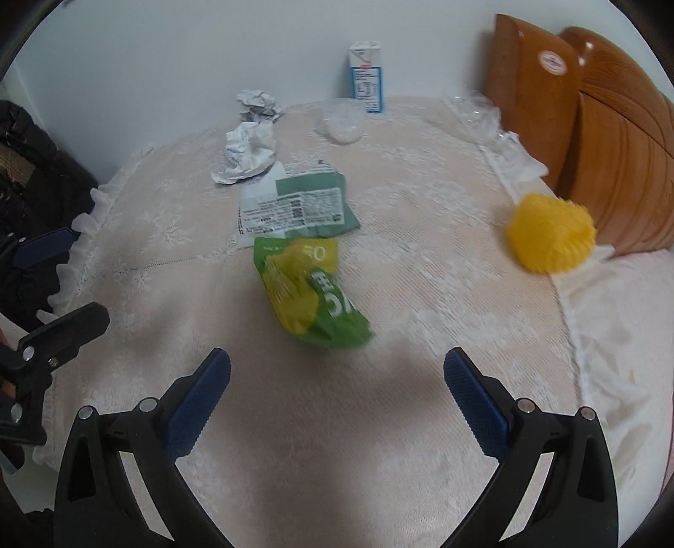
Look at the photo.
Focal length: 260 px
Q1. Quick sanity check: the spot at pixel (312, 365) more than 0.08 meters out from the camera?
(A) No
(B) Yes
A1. B

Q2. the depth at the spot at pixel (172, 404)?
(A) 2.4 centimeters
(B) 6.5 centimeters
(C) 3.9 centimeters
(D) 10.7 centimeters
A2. B

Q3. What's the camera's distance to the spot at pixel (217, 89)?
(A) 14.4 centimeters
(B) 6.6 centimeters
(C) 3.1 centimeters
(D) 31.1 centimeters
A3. D

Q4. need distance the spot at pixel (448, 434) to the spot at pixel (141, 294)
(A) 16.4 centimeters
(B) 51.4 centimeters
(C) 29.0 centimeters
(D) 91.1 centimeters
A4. C

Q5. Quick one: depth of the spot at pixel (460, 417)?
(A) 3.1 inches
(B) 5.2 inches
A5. B

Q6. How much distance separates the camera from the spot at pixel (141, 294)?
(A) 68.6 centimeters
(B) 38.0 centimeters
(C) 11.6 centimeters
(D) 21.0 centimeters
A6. D

